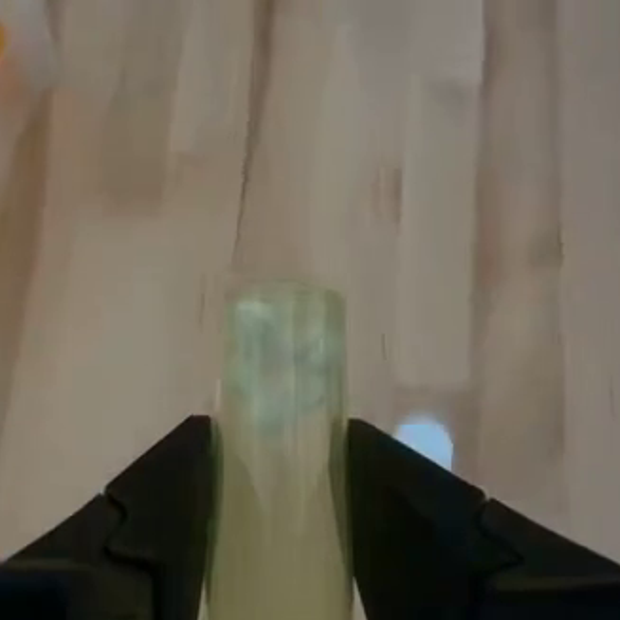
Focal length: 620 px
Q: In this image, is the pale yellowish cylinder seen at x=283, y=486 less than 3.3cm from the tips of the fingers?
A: Yes
